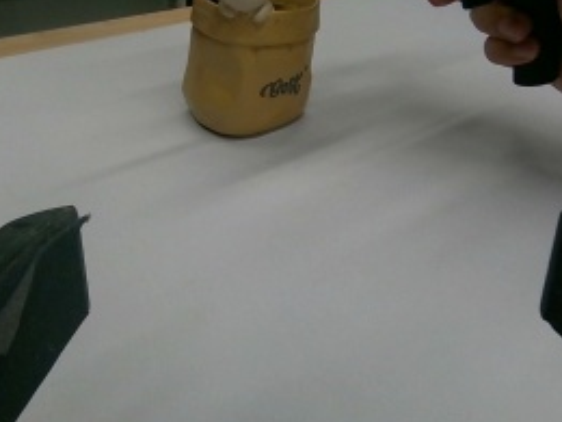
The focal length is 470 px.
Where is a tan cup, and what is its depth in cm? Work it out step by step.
Location: (247, 63)
Edges: (191, 50), (309, 65)
Span in pixels = sqrt((309 - 191)^2 + (65 - 50)^2) = 119 px
True span ≈ 7.2 cm
Depth = focal length * true span / span in pixels = 470 * 7.2 / 119 = 28.4 cm
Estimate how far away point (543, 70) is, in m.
0.28
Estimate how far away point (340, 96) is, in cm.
35.7
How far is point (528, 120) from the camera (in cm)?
35.1
